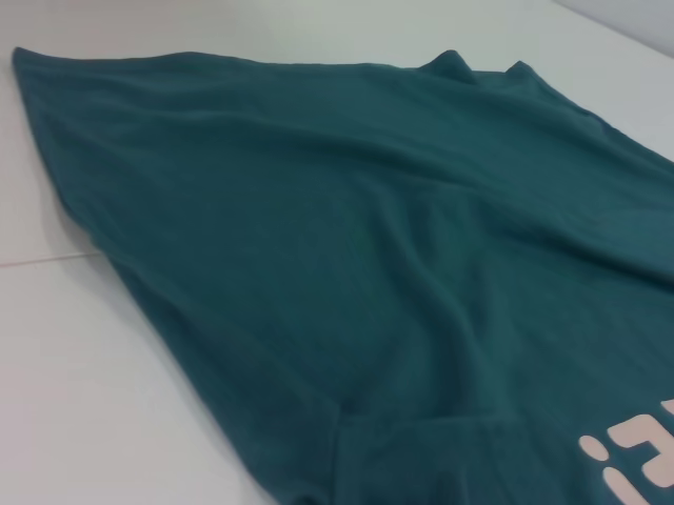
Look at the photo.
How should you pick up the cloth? Gently pinch a fold or edge.
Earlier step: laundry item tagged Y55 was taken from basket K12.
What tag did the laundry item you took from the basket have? Tag Y55.
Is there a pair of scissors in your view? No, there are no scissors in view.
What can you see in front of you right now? A dark teal piece of fabric, possibly a shirt, with some pale printed markings lies loosely rumpled on a white surface.
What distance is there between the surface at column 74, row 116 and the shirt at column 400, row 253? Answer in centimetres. It's about 23.8 centimeters.
